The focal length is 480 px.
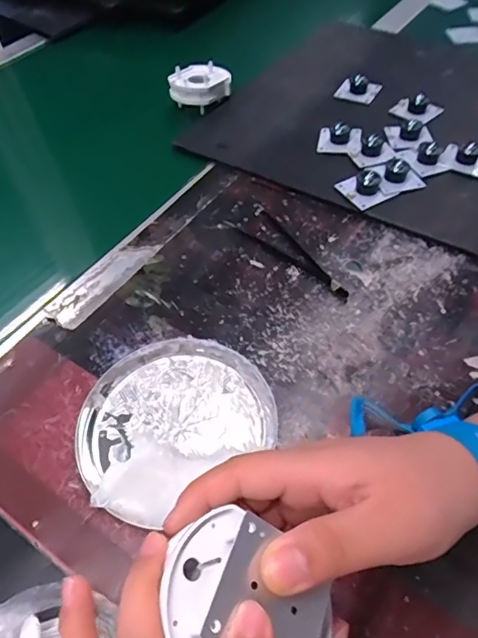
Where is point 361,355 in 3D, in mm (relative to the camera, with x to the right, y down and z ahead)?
(90, 27, 350)

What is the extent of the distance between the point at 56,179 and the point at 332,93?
1.797ft

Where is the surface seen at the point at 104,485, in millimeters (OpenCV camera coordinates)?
(-78, 97, 278)

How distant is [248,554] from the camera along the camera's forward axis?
17.3 centimetres

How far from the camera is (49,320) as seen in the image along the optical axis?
382 mm

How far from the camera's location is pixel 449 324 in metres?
0.364

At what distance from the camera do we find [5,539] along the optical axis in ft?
0.932

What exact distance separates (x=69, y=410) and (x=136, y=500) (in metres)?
0.092

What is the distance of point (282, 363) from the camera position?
0.350 metres

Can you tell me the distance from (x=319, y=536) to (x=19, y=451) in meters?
0.227

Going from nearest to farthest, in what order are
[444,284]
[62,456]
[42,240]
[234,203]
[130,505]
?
1. [130,505]
2. [62,456]
3. [444,284]
4. [234,203]
5. [42,240]

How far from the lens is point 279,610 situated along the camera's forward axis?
0.548 ft

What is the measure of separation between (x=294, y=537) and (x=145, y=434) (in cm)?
17.0

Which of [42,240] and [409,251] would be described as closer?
[409,251]

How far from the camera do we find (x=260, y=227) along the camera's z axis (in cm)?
43.7

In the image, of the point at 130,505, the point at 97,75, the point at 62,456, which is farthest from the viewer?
the point at 97,75

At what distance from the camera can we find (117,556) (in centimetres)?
27.7

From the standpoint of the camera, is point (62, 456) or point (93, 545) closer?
point (93, 545)

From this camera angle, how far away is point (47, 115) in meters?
0.813

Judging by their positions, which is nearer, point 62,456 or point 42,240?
point 62,456

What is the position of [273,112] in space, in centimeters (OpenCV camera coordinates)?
(4.0, -24.0, 55.5)

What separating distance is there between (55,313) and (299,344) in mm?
197
